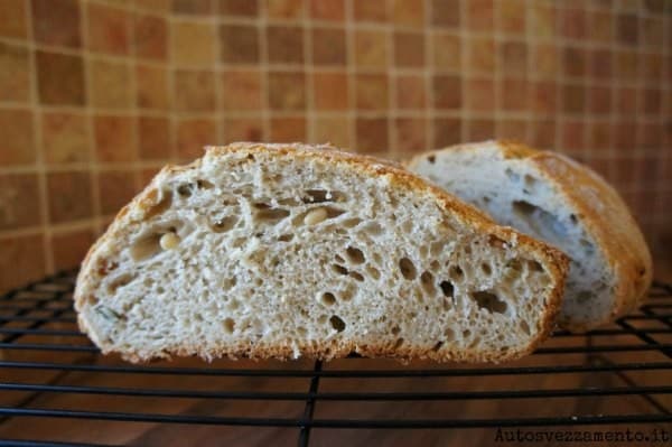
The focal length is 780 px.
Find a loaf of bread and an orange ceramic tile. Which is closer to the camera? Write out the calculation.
Loaf of bread: pixel (310, 264), depth ≈ 27.9 cm
Orange ceramic tile: pixel (59, 78), depth ≈ 37.3 cm
Compare the depths: 27.9 < 37.3
Answer: loaf of bread
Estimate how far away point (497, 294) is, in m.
0.275
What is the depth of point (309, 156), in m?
0.268
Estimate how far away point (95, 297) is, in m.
0.284
